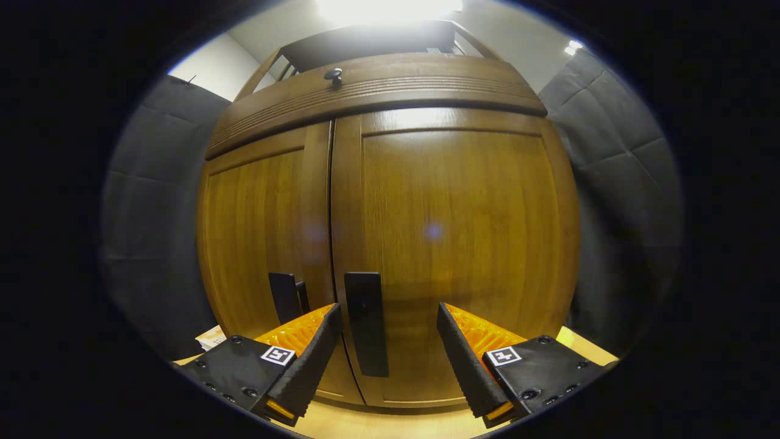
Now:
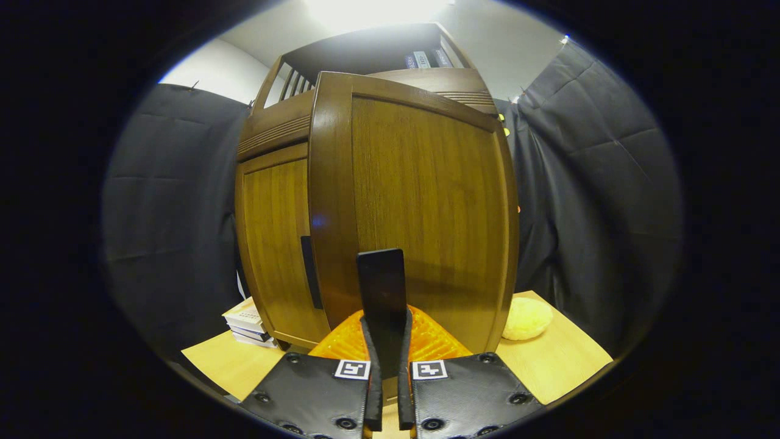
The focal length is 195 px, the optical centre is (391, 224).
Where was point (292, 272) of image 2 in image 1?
[263, 315]
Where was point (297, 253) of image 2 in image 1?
[268, 290]
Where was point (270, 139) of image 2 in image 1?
[245, 129]
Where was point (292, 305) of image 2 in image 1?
hidden
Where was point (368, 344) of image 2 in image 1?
on the gripper
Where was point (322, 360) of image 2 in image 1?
on the gripper
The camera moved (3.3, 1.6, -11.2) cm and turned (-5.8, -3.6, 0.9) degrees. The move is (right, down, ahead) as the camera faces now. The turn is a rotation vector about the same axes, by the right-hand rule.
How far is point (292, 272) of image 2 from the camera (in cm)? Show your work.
In image 1: (263, 315)
Lens distortion: too large to triangulate
Depth ≈ 33.4 cm
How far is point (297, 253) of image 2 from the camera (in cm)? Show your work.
In image 1: (268, 290)
Lens distortion: too large to triangulate
Depth ≈ 32.8 cm
